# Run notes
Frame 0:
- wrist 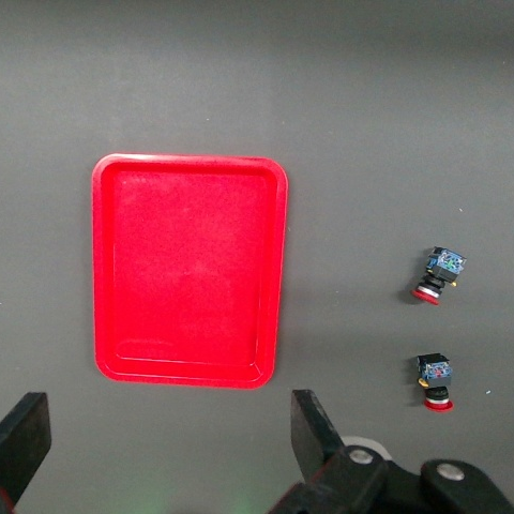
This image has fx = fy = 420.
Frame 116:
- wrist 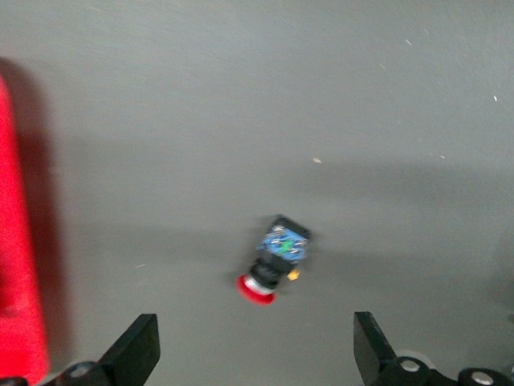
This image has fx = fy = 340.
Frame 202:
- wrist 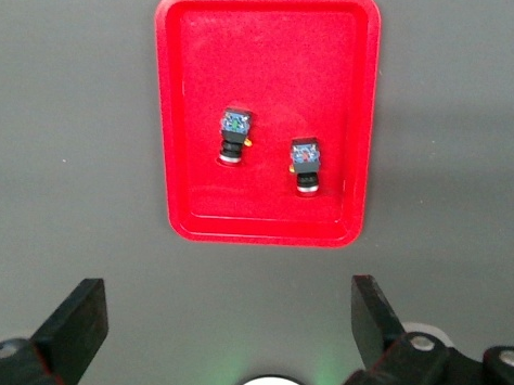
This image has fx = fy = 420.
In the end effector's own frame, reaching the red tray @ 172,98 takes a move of 9.7 cm to the left, 9.0 cm up and 38.0 cm forward.
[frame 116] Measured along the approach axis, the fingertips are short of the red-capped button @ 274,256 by 12.6 cm.
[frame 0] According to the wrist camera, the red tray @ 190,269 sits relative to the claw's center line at 1.2 cm up.
